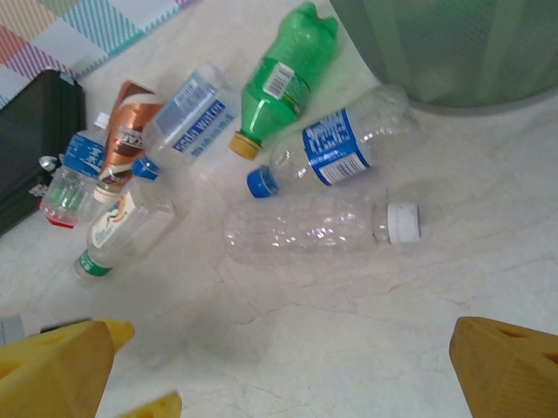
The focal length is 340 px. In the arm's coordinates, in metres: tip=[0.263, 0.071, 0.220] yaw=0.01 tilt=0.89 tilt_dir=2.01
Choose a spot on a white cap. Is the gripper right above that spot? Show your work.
White cap: pixel (404, 223)
Where the gripper would land: (402, 330)
Gap right in the picture ≈ 0.017 m
Gap up in the picture ≈ 0.073 m
Picture right, in the arm's axes = (cos(yaw), sin(yaw)) = (cos(0.01), sin(0.01)) = (1.000, 0.010)
Picture up, in the arm's axes = (-sin(yaw), cos(yaw)) = (-0.010, 1.000)
Move = gap right · picture right + gap up · picture up = 0.017 · (1.000, 0.010) + 0.073 · (-0.010, 1.000) = (0.016, 0.073) m
Goal = tip + move = (0.263, 0.071) + (0.016, 0.073) = (0.279, 0.144) m
Distance to move = √(0.016² + 0.073²) = 0.075 m
Lined up (within 0.02 m)? 0.075 ≥ 0.02, so no
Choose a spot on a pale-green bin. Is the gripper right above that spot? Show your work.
Pale-green bin: pixel (453, 52)
Where the gripper would land: (402, 330)
Gap right in the picture ≈ 0.065 m
Gap up in the picture ≈ 0.161 m
Picture right, in the arm's axes = (cos(yaw), sin(yaw)) = (cos(0.01), sin(0.01)) = (1.000, 0.010)
Picture up, in the arm's axes = (-sin(yaw), cos(yaw)) = (-0.010, 1.000)
Move = gap right · picture right + gap up · picture up = 0.065 · (1.000, 0.010) + 0.161 · (-0.010, 1.000) = (0.063, 0.162) m
Goal = tip + move = (0.263, 0.071) + (0.063, 0.162) = (0.326, 0.233) m
Distance to move = √(0.063² + 0.162²) = 0.174 m
Lined up (within 0.02 m)? 0.174 ≥ 0.02, so no
